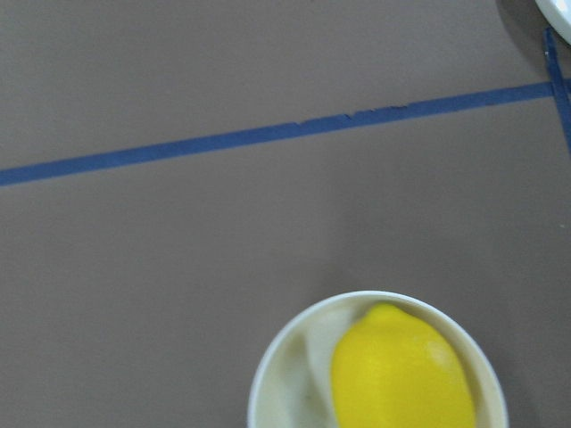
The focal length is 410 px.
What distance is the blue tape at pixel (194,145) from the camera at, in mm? 255
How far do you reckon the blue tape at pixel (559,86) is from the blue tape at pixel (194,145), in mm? 230
